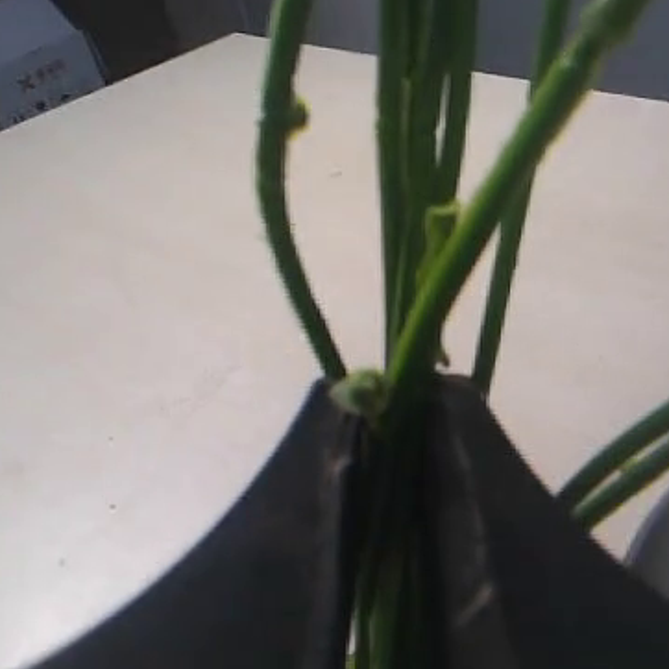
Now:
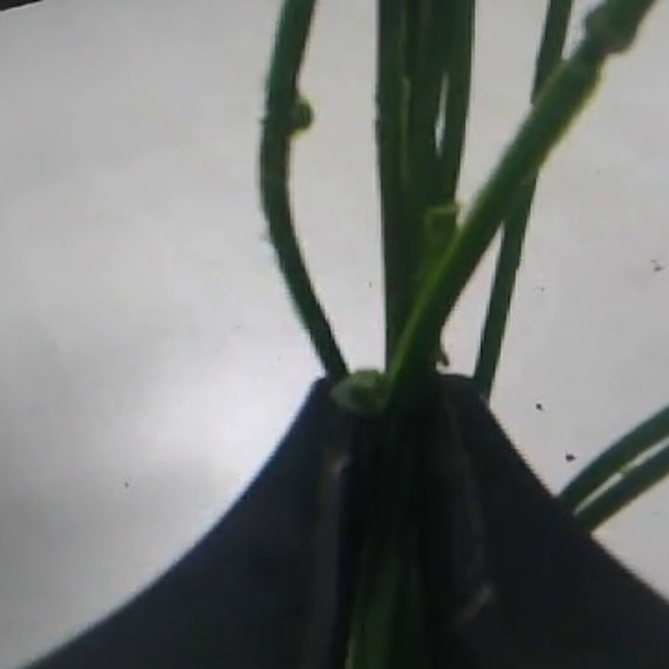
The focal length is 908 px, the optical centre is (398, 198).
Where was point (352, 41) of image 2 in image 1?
[88, 229]
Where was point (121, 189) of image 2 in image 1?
out of view
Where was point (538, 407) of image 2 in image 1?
hidden
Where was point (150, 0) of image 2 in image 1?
out of view
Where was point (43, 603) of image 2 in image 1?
out of view
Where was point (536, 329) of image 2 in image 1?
hidden
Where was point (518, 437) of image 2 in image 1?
hidden
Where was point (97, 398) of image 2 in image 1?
out of view
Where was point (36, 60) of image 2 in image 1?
out of view
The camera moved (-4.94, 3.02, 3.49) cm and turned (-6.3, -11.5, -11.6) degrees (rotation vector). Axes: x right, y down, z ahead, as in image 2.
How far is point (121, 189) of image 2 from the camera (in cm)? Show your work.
In image 1: out of view, so can't triangulate
Depth by eye: about 51.6 cm
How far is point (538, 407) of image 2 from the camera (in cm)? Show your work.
In image 1: hidden, so can't triangulate
Depth by eye: about 32.8 cm
